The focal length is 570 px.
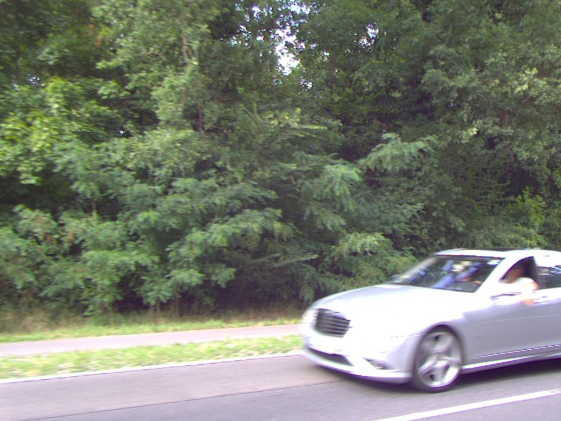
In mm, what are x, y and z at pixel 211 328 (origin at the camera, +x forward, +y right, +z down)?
(10965, -1348, 2188)

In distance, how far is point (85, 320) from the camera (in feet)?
40.0

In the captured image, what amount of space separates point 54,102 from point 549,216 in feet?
57.8

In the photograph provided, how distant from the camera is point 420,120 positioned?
1866 cm

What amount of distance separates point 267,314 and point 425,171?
6.80 meters

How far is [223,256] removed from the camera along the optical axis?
13.5m

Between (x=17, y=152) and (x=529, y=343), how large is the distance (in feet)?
36.4

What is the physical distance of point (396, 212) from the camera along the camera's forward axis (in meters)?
15.9

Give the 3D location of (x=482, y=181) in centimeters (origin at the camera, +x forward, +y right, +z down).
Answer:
(2118, 754, -102)

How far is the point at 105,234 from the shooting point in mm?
12635

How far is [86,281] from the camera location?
1325 cm

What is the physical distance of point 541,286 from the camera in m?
6.81

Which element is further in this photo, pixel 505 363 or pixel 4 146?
pixel 4 146

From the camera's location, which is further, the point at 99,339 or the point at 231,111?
the point at 231,111

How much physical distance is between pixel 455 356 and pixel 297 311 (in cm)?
841

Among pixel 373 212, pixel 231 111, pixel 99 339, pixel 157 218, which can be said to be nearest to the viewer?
pixel 99 339

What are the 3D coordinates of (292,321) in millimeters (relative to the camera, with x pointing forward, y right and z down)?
(11798, 261, 2235)

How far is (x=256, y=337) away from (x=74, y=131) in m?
7.23

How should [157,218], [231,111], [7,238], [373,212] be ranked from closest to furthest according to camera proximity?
[7,238], [157,218], [231,111], [373,212]

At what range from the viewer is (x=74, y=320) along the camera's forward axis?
40.3 ft

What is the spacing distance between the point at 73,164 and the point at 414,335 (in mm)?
8218

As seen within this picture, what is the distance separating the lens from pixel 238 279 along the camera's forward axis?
46.4ft

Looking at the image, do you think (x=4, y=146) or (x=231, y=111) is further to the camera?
(x=231, y=111)
